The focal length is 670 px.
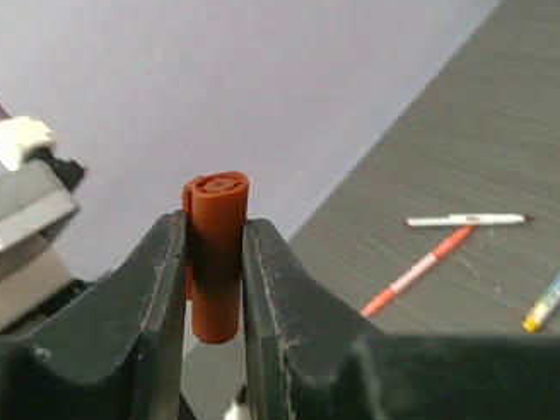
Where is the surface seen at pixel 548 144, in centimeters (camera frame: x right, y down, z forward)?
(25.0, -6.3, 64.4)

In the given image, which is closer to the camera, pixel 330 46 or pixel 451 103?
pixel 451 103

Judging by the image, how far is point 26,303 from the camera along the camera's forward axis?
248 mm

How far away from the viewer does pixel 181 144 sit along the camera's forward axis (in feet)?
2.601

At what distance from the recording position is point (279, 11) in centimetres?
80.1

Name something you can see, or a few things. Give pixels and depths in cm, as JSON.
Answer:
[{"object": "dark orange-red cap", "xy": [214, 246], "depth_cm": 14.1}]

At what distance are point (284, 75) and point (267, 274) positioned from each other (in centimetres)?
74.0

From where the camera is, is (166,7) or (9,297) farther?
(166,7)

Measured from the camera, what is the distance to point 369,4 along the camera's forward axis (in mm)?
850

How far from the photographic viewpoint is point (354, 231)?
2.454 feet

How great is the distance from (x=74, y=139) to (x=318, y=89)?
312 mm

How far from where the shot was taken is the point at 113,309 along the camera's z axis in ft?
0.298

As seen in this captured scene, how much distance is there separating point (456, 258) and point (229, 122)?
326 mm

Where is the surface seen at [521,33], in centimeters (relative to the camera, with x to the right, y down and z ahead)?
(28.2, -20.7, 79.2)

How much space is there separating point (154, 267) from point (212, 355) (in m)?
0.679

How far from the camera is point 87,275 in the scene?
2.581 feet

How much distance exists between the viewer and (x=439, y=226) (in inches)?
26.16

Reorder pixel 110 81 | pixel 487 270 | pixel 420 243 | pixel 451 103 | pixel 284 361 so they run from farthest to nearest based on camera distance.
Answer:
pixel 451 103, pixel 110 81, pixel 420 243, pixel 487 270, pixel 284 361
